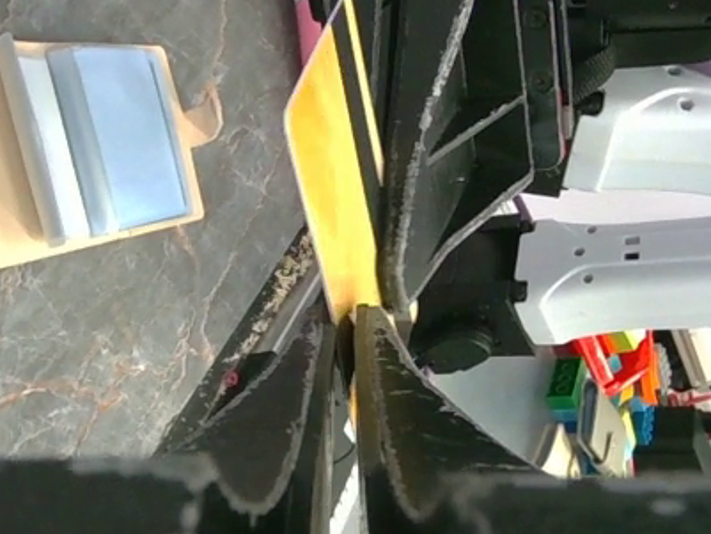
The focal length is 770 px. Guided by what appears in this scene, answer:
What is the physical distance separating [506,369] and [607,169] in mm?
458

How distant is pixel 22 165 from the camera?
36.2 cm

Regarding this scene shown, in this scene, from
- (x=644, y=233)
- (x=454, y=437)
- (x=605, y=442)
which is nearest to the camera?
(x=454, y=437)

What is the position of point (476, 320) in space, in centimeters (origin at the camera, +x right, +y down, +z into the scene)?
(7.2, 3.1, 46.3)

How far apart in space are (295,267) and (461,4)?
359mm

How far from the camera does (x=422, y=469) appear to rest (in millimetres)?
75

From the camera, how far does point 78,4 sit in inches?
15.80

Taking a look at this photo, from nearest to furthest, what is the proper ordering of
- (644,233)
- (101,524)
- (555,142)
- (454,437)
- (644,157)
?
1. (101,524)
2. (454,437)
3. (555,142)
4. (644,157)
5. (644,233)

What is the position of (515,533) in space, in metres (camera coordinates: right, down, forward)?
(0.007, 0.011, 0.032)

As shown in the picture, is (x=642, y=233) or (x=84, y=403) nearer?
(x=84, y=403)

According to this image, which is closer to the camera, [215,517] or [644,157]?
[215,517]

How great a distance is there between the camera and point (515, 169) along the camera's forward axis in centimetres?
22.0

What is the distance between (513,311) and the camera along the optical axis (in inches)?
17.71

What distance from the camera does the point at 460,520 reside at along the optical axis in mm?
35

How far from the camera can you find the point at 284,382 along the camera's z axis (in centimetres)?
10.3

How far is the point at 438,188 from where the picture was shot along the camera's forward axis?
19.1 centimetres

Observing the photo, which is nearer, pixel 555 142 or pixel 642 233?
pixel 555 142

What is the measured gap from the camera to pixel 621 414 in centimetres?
96.6

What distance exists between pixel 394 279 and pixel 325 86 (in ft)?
0.146

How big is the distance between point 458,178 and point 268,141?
330 millimetres

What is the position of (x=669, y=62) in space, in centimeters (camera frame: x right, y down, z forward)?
(12.2, -7.9, 29.4)

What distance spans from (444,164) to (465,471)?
128mm

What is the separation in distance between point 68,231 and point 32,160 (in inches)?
1.48
